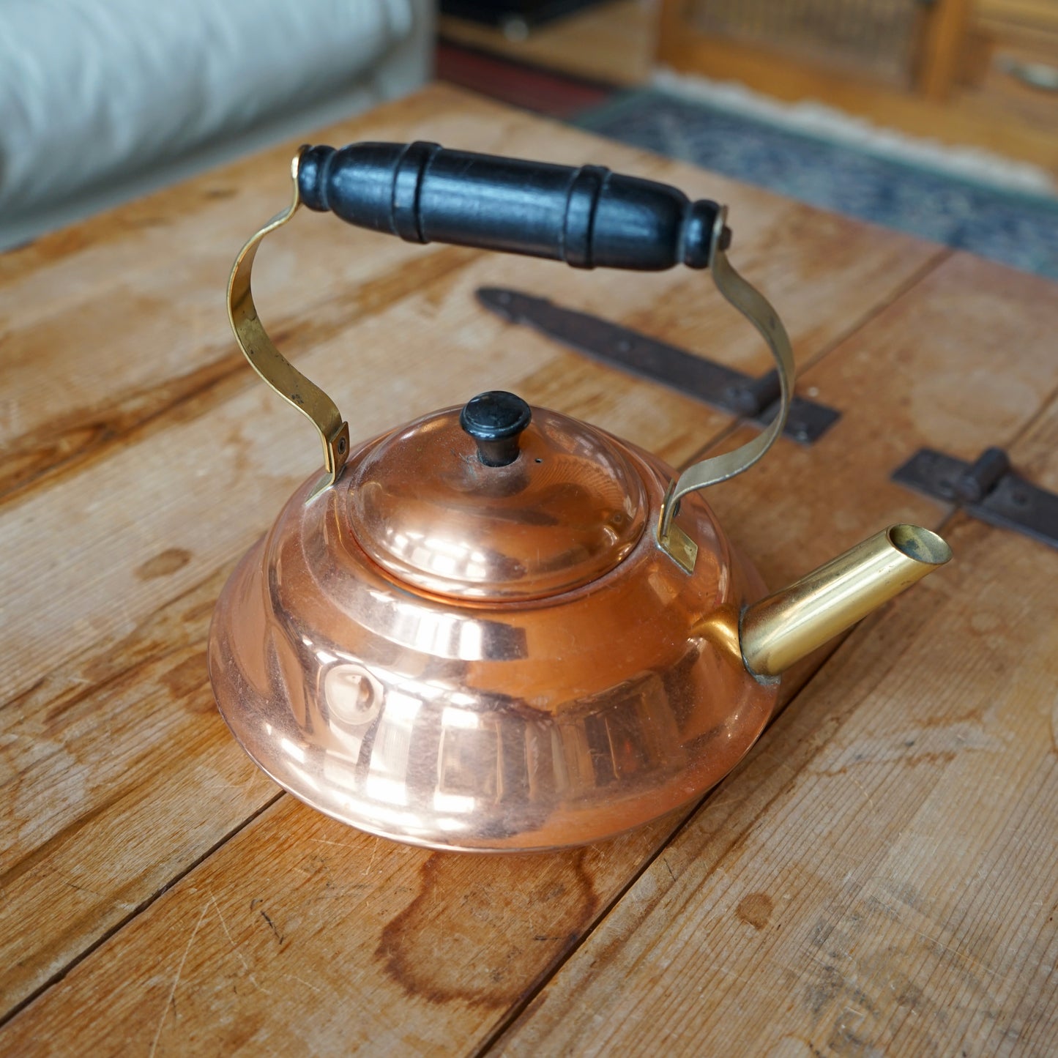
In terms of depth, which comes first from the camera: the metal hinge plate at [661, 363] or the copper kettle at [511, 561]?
copper kettle
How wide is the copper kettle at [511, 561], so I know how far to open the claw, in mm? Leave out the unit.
209
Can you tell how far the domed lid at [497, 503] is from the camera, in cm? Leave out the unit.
50.4
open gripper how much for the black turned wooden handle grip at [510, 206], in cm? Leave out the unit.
2.6
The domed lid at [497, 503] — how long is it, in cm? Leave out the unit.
9.0
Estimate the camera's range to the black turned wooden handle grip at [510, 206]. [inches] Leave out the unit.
19.2
